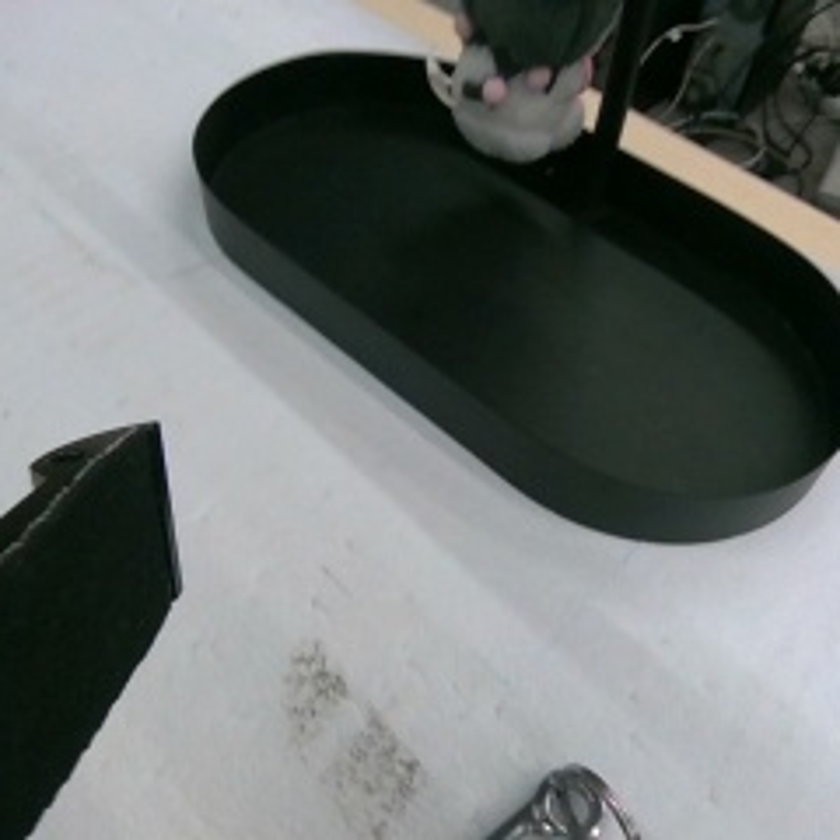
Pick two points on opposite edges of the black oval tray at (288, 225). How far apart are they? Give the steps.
True size ~ 29.4 cm
Opposite edges: (214, 104), (820, 467)
Size in the image = sqrt((820 - 214)**2 + (467 - 104)**2) = 706 px
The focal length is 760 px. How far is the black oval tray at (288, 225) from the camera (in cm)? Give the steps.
Distance = focal length * true size / size in the image = 760 * 29.4 / 706 = 31.6 cm
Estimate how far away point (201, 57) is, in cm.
41.5
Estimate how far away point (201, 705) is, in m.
0.205
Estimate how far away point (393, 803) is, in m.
0.194
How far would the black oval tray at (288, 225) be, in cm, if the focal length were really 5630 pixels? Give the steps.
Distance = focal length * true size / size in the image = 5630 * 29.4 / 706 = 234.5 cm
